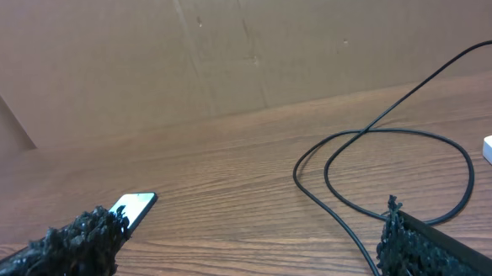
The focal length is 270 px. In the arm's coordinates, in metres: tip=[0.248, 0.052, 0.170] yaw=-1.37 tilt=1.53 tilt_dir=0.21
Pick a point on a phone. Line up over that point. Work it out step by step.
Phone: pixel (139, 201)
Where the gripper would land: below the picture
Error right in the picture ~ -0.250 m
Error up in the picture ~ 0.268 m
Picture right, in the arm's axes = (cos(yaw), sin(yaw)) = (cos(-1.37), sin(-1.37)) = (0.199, -0.980)
Picture up, in the arm's axes = (-sin(yaw), cos(yaw)) = (0.980, 0.199)
Move = error right * picture right + error up * picture up = -0.250 * (0.199, -0.980) + 0.268 * (0.980, 0.199) = (0.213, 0.298) m
Goal = tip + move = (0.248, 0.052) + (0.213, 0.298) = (0.461, 0.350) m
Distance to move = sqrt(0.213**2 + 0.298**2) = 0.366 m
Lined up already (within 0.02 m)? 0.366 >= 0.02, so no
